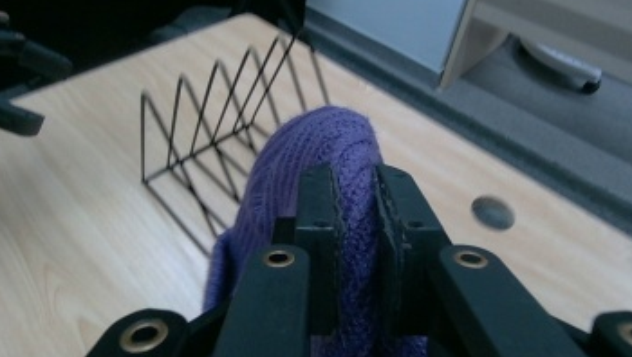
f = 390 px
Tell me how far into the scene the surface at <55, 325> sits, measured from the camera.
0.339 m
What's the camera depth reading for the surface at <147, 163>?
0.469 m
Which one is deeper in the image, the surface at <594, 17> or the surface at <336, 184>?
The surface at <594, 17>
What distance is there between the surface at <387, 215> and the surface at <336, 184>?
0.015 m
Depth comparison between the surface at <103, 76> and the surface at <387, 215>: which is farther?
The surface at <103, 76>
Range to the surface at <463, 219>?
0.440 m
